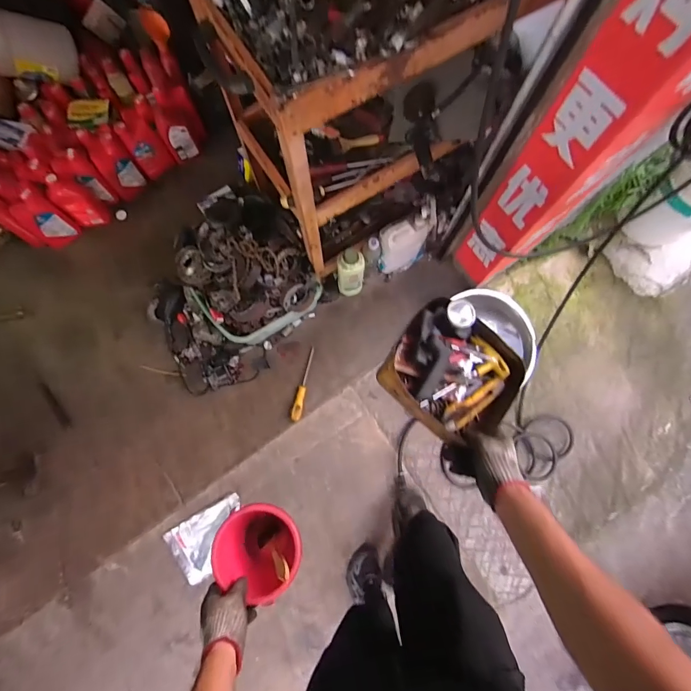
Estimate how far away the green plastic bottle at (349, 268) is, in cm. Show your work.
Edges: (350, 247), (350, 296)
Real size across the line of sight: about 16.2 cm
Size in pixels = 296 - 247 = 49 px
Focal length: about 380 px
Depth = focal length * real size / size in pixels = 380 * 16.2 / 49 = 125.6 cm
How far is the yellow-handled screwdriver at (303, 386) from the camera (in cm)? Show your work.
Edges: (312, 346), (293, 422)
Real size across the line of sight: about 26.4 cm
Size in pixels = sqrt((312 - 293)^2 + (422 - 346)^2) = 78 px
Depth = focal length * real size / size in pixels = 380 * 26.4 / 78 = 128.6 cm
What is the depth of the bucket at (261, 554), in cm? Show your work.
Edges: (257, 502), (257, 607)
Real size across the line of sight: about 19.8 cm
Size in pixels = 607 - 502 = 105 px
Depth = focal length * real size / size in pixels = 380 * 19.8 / 105 = 71.7 cm
